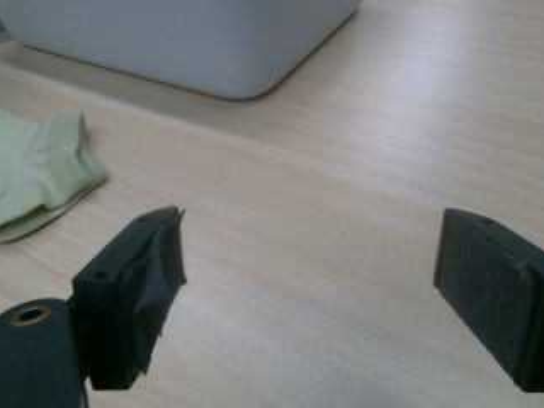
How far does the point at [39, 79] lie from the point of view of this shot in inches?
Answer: 12.5
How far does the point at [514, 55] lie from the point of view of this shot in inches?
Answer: 11.9
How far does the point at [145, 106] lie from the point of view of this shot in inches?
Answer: 11.0
